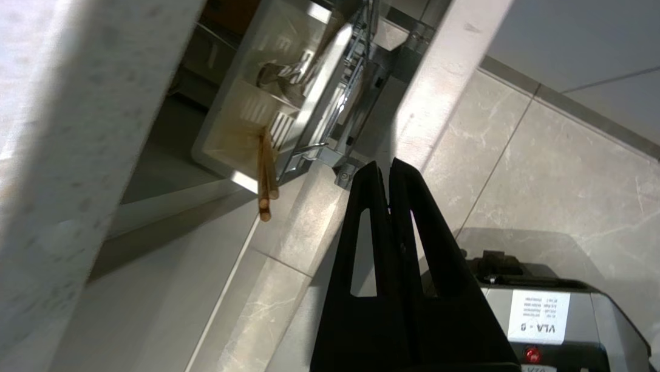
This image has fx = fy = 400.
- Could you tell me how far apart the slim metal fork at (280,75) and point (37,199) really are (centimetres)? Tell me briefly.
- Measured point to point, the slim metal fork at (280,75) and point (37,199) are 29.8cm apart.
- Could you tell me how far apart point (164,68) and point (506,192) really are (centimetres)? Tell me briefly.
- Measured point to point, point (164,68) and point (506,192) are 92.1cm apart.
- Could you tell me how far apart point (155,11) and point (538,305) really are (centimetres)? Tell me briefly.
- Measured point to point, point (155,11) and point (538,305) are 75.1cm apart.
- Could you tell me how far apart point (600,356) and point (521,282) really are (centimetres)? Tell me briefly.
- Measured point to point, point (600,356) and point (521,282) are 19.3cm apart.
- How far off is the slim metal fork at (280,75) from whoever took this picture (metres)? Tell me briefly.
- The depth of the slim metal fork at (280,75) is 0.365m.
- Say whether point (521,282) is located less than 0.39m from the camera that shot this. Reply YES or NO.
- NO
